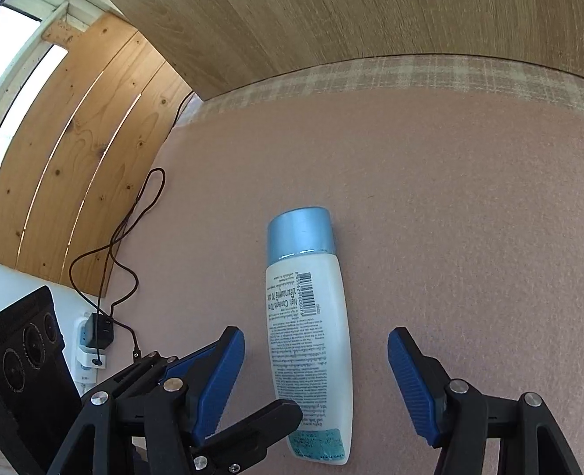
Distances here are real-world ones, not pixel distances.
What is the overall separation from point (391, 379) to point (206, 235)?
7.91 inches

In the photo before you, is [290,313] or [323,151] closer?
[290,313]

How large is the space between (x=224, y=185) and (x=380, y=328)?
0.198 meters

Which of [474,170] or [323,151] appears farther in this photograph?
[323,151]

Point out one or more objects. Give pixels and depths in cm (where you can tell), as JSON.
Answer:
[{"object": "pink felt-covered table", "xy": [489, 242], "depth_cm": 11.3}, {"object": "white bottle", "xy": [309, 352], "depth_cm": 12.4}, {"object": "wooden board", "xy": [358, 14]}, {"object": "black cable", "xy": [112, 255]}, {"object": "pale blue cap", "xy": [301, 233], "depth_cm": 14.8}]

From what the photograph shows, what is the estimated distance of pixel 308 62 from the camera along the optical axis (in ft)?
0.822

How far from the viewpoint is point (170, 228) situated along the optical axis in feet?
0.979

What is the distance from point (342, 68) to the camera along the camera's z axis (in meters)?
0.227

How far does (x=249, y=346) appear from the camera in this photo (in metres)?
0.178

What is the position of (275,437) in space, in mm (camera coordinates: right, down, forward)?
(-9, 87, 95)

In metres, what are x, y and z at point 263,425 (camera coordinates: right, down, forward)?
(-0.013, 0.077, 0.092)

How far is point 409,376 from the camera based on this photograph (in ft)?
0.262

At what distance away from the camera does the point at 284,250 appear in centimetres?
14.9

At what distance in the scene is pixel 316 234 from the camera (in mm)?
147

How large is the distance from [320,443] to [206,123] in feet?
1.252

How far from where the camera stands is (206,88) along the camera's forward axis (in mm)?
355

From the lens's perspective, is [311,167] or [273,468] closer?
[273,468]

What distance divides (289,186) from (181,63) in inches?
11.71
